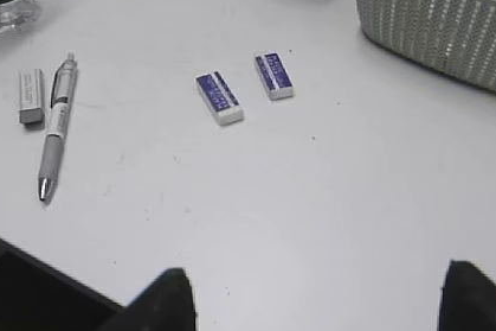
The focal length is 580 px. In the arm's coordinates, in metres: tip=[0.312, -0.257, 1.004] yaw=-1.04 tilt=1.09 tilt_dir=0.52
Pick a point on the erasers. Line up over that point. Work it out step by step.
Erasers: at (219, 99)
Going straight down, the gripper lands: below the picture
Offset right in the picture ≈ -0.068 m
Offset up in the picture ≈ 0.280 m
Picture right, in the arm's axes = (cos(yaw), sin(yaw)) = (cos(-1.04), sin(-1.04)) = (0.506, -0.862)
Picture up, in the arm's axes = (-sin(yaw), cos(yaw)) = (0.862, 0.506)
Move = offset right × picture right + offset up × picture up = -0.068 × (0.506, -0.862) + 0.280 × (0.862, 0.506) = (0.207, 0.200) m
New position = tip + move = (0.312, -0.257) + (0.207, 0.200) = (0.519, -0.057) m
Length of the move = √(0.207² + 0.200²) = 0.288 m
Lined up before the move (within 0.02 m)? 0.288 ≥ 0.02, so no
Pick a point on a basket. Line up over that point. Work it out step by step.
Basket: at (478, 10)
Going straight down, the gripper lands: below the picture
Offset right in the picture ≈ 0.127 m
Offset up in the picture ≈ 0.314 m
Picture right, in the arm's axes = (cos(yaw), sin(yaw)) = (cos(-1.04), sin(-1.04)) = (0.506, -0.862)
Picture up, in the arm's axes = (-sin(yaw), cos(yaw)) = (0.862, 0.506)
Move = offset right × picture right + offset up × picture up = 0.127 × (0.506, -0.862) + 0.314 × (0.862, 0.506) = (0.335, 0.049) m
New position = tip + move = (0.312, -0.257) + (0.335, 0.049) = (0.647, -0.208) m
Length of the move = √(0.335² + 0.049²) = 0.339 m
Lined up before the move (within 0.02 m)? 0.339 ≥ 0.02, so no
